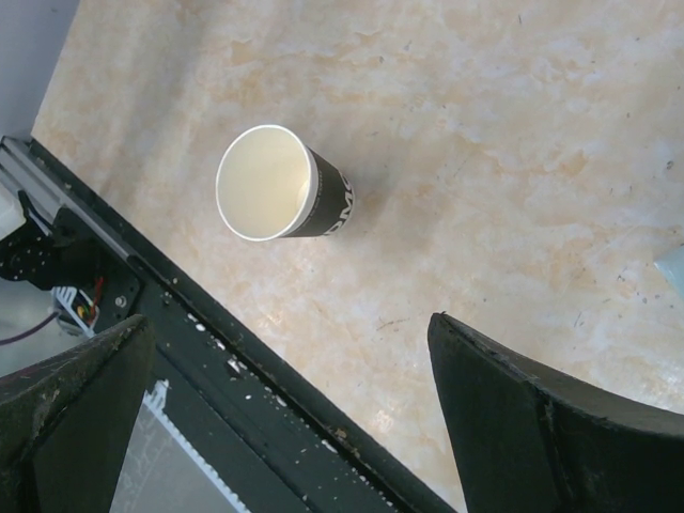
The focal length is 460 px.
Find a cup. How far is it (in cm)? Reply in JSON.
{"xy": [284, 192], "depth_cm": 43.5}
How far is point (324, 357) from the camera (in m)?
0.438
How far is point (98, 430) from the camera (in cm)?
10.8
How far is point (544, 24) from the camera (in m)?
0.356
